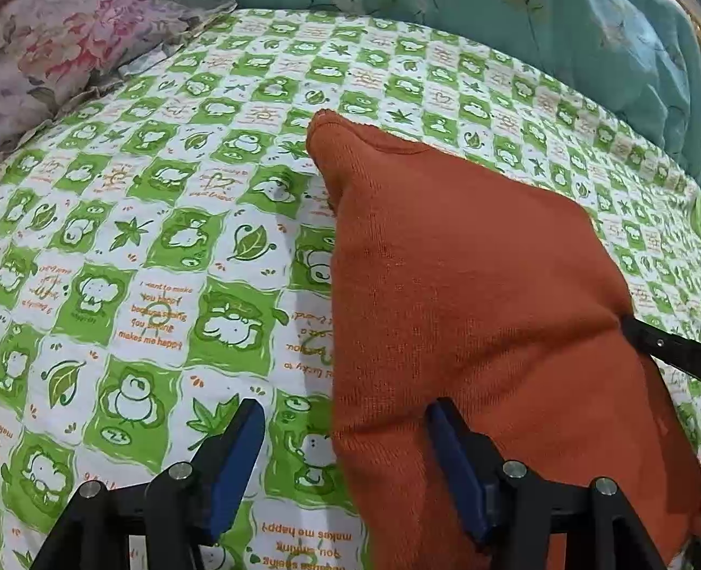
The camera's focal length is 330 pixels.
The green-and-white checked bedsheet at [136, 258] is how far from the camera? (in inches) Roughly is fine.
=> Somewhere near 6 inches.
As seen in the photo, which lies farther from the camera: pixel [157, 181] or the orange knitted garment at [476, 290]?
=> Pixel [157, 181] is the more distant one.
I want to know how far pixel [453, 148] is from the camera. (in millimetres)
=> Estimated at 283 millimetres.
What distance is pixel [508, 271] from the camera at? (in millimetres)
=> Estimated at 136 millimetres.
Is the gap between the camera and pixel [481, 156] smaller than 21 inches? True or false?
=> true
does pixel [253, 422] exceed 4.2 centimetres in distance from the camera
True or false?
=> true
